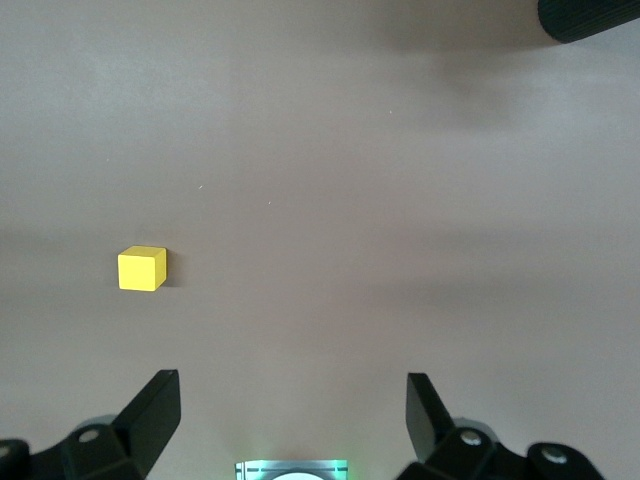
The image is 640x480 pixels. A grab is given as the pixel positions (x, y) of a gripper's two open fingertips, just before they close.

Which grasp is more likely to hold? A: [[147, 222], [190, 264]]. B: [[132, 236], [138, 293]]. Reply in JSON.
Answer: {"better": "B", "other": "misses"}

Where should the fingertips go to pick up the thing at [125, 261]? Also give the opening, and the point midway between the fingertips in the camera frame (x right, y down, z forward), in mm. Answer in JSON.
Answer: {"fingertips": [[122, 248], [165, 287]], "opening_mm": 81, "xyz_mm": [-256, 38, 553]}

